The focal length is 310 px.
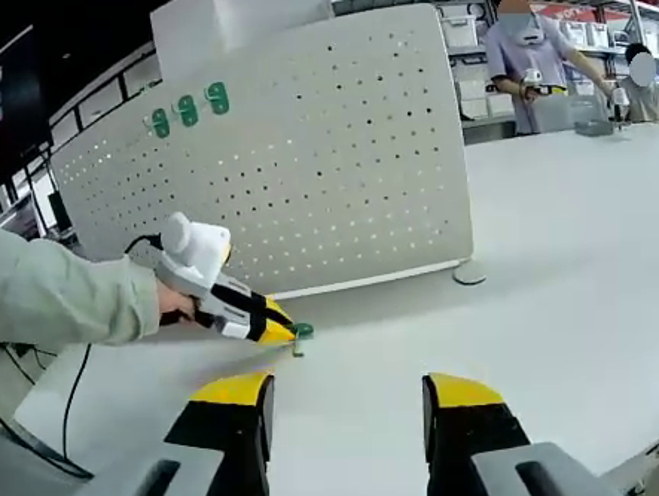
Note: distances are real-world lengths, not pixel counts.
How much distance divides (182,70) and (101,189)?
8.597ft

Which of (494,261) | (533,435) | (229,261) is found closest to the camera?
(533,435)

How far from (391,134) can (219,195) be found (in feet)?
0.825

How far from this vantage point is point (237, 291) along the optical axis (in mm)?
378

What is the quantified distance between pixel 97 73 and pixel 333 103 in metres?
4.600

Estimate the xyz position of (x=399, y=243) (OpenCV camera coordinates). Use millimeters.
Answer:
(98, -6, 437)

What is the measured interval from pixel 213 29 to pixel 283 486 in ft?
10.037

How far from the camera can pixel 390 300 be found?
0.422 metres

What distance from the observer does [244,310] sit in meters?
0.356

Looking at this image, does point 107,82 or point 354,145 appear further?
point 107,82

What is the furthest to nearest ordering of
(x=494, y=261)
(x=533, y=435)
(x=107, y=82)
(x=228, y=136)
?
1. (x=107, y=82)
2. (x=494, y=261)
3. (x=228, y=136)
4. (x=533, y=435)

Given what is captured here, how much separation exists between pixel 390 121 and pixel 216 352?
38.7 cm

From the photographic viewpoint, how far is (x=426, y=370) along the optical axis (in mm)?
297

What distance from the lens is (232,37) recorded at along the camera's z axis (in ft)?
7.631

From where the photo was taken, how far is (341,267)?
1.520 ft

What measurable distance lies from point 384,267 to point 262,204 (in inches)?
7.74

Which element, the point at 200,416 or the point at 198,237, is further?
the point at 198,237

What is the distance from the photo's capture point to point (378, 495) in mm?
192

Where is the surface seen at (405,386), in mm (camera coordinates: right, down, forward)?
(74, 139, 288)

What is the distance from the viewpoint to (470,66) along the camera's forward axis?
2.280 meters

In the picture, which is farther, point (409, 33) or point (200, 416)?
point (409, 33)

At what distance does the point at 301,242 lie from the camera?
45.0 centimetres

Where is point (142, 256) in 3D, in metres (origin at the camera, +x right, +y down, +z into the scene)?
(-0.336, 0.020, 0.494)
